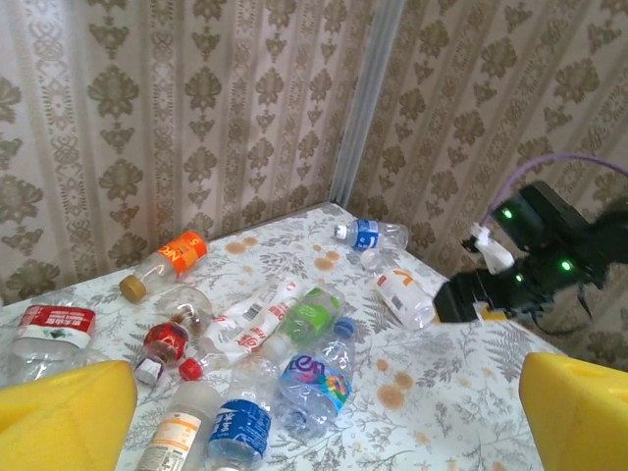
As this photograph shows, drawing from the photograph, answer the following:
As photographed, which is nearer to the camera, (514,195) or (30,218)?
(514,195)

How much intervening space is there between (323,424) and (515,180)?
0.58 m

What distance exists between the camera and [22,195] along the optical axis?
506 mm

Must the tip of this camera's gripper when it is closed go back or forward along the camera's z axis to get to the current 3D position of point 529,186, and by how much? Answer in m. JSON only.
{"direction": "forward", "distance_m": 0.344}

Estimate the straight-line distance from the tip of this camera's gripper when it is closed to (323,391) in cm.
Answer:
42.1

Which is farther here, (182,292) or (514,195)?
(182,292)

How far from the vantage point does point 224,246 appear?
30.16 inches

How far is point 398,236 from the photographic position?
84.4cm

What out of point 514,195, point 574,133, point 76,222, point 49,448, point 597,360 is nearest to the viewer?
point 49,448

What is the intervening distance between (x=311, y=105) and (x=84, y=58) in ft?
1.46

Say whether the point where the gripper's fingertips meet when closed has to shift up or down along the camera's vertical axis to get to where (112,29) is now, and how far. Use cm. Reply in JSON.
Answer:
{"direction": "up", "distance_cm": 29.8}

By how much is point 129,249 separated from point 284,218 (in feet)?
1.15

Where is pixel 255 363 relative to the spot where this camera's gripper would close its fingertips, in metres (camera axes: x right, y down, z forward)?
(-0.081, 0.129, 0.396)

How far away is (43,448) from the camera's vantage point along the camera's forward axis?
65 mm

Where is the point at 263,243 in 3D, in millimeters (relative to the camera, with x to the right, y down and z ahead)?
(-113, 16, 803)

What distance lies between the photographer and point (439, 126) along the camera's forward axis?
2.702 ft

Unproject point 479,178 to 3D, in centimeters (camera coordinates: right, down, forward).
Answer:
(33.8, -12.1, 79.5)

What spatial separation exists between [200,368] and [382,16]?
0.77m

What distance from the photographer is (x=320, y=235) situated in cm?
87.2

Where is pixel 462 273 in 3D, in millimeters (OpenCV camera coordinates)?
(195, 50, 513)

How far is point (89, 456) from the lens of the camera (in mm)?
77

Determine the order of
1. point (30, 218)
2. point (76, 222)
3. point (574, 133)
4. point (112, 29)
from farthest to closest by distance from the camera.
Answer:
point (574, 133) > point (76, 222) > point (30, 218) > point (112, 29)

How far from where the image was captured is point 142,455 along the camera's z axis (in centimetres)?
39.0

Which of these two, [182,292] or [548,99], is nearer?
[182,292]

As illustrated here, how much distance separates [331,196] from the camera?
1057mm

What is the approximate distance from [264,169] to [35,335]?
49.7 cm

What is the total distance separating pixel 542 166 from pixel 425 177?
9.54 inches
